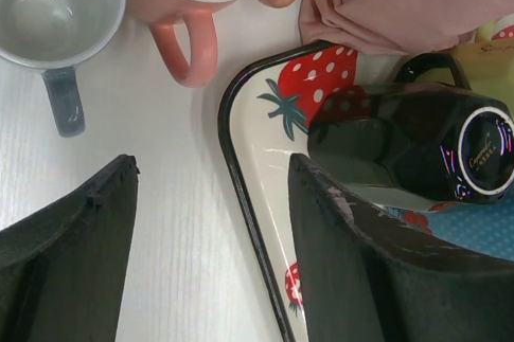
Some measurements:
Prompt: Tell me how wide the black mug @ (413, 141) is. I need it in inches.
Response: I'd put it at 5 inches.

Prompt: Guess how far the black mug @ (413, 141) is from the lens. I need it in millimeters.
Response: 245 millimeters from the camera.

